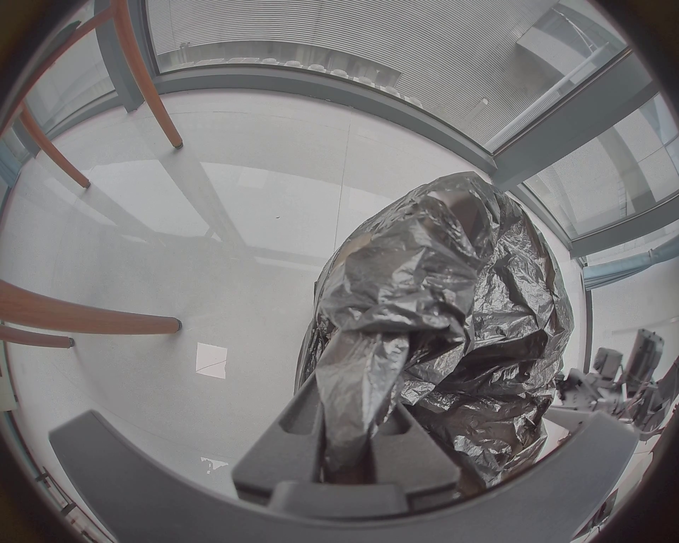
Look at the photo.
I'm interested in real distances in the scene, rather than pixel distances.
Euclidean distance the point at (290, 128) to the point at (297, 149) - 8.0 centimeters.
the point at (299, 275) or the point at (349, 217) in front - The point at (299, 275).
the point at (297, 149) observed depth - 37.1 centimeters.
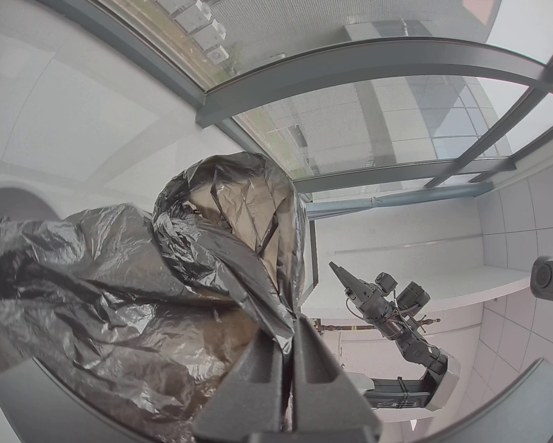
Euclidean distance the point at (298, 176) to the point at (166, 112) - 144.2 centimeters.
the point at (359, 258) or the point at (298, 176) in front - The point at (298, 176).
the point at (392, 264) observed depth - 260.1 centimeters.
